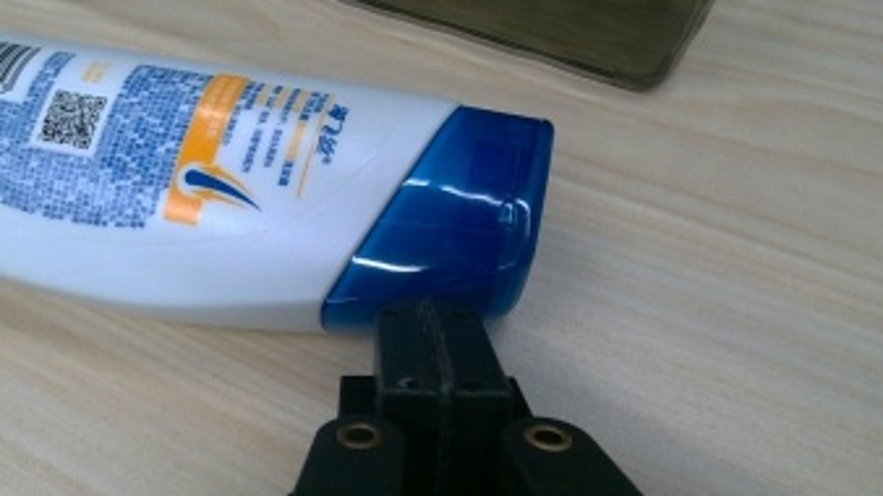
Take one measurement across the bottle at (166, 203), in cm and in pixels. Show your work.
Physical size ≈ 5.4 cm
Edge pixels: (150, 313), (188, 62)
Size in pixels = sqrt((188 - 150)^2 + (313 - 62)^2) = 254 px
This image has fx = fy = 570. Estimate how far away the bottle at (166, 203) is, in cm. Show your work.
Depth = focal length * physical size / size in pixels = 570 * 5.4 / 254 = 12.1 cm
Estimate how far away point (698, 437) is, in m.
0.12
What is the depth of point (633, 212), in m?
0.14
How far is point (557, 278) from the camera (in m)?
0.14
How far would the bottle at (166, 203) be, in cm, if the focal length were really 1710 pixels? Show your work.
Depth = focal length * physical size / size in pixels = 1710 * 5.4 / 254 = 36.4 cm
